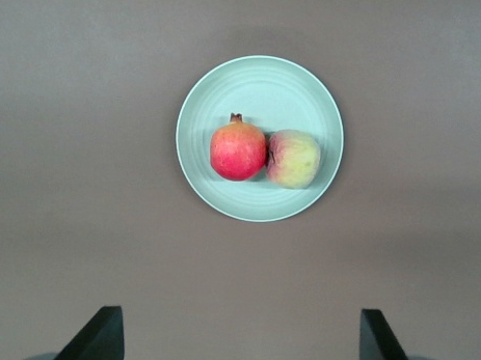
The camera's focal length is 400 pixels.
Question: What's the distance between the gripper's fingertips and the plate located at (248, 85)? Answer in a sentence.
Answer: The plate located at (248, 85) sits 425 mm from the gripper's fingertips.

